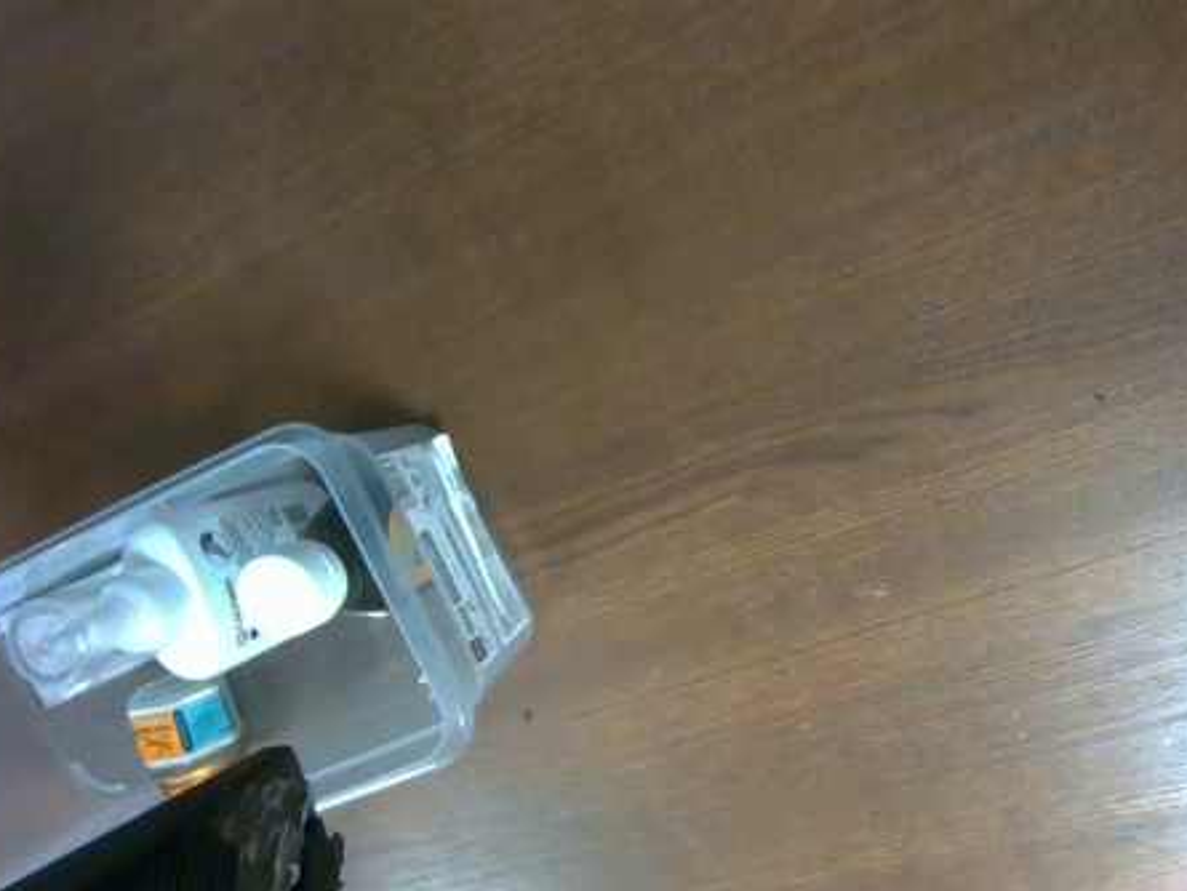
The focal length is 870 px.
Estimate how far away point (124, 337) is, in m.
0.410
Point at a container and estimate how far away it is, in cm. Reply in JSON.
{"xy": [12, 764], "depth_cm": 47.5}
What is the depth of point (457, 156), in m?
0.365
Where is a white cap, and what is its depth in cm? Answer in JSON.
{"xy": [294, 582], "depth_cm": 28.5}
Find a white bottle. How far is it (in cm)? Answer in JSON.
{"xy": [164, 612], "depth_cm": 30.0}
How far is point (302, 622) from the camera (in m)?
0.290
